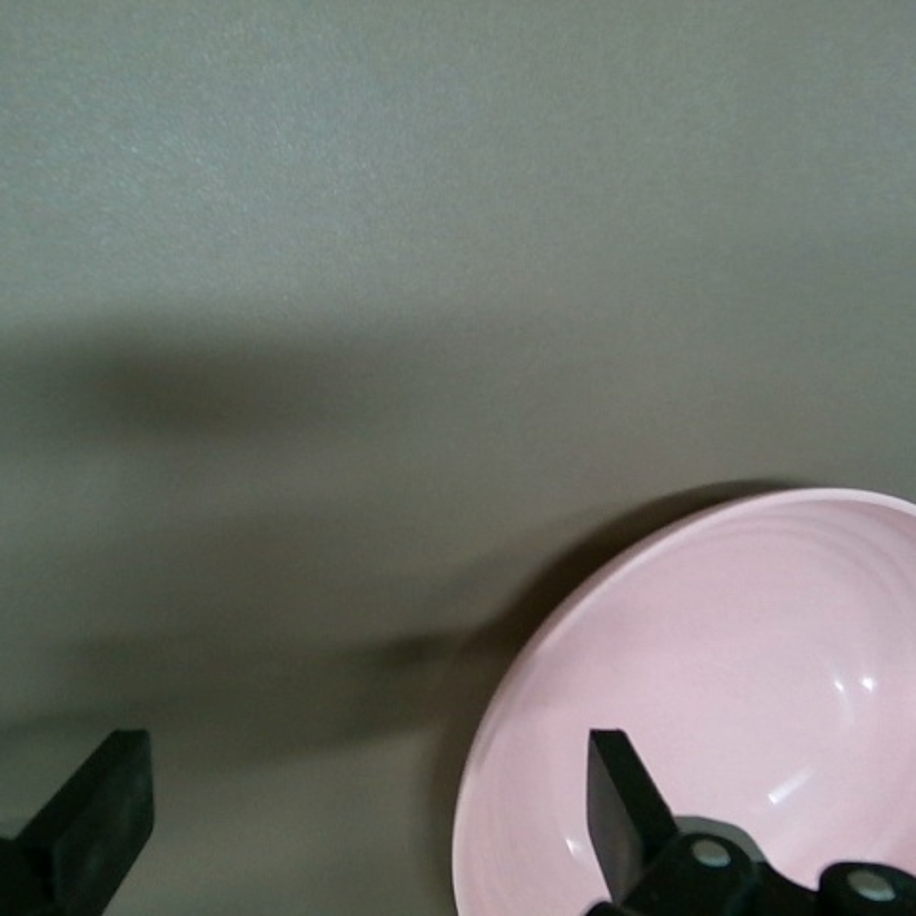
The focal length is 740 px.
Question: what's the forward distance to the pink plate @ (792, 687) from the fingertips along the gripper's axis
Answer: 8.1 centimeters.

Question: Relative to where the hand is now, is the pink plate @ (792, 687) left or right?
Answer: Right.

